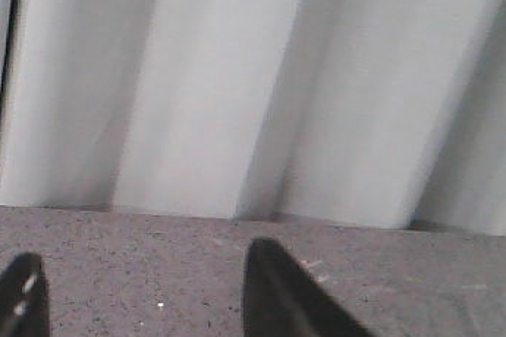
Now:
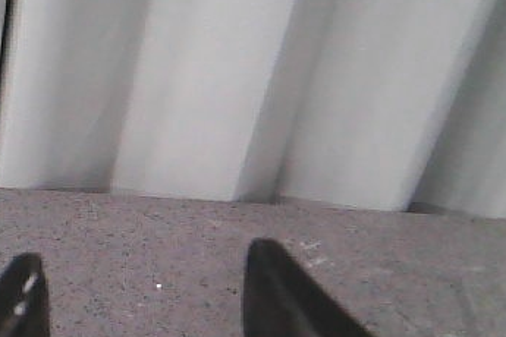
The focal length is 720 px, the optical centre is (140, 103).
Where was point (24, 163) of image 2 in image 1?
[26, 181]
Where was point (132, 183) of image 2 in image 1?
[134, 202]
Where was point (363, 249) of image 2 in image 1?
[365, 267]
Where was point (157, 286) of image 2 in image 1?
[159, 305]
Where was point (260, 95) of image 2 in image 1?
[261, 113]
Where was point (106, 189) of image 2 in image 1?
[107, 208]
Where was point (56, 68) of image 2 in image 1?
[58, 86]
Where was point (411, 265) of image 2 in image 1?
[413, 284]
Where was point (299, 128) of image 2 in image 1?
[301, 145]
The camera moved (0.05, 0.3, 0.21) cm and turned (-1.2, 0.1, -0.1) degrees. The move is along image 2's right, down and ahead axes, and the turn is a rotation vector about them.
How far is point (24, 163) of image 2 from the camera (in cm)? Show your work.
In image 1: (26, 181)
Lens distortion: small
Without the rotation = (26, 181) rotated by (1.2, -0.1, 0.1) degrees = (25, 166)
Shift in y = 166 - 163 = 3 px, too small to triangulate
Estimated depth ≈ 66.5 cm
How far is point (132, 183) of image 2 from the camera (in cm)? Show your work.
In image 1: (134, 202)
Lens distortion: small
Without the rotation = (134, 202) rotated by (1.2, -0.1, 0.1) degrees = (133, 187)
Shift in y = 187 - 183 = 4 px, too small to triangulate
Estimated depth ≈ 72.6 cm
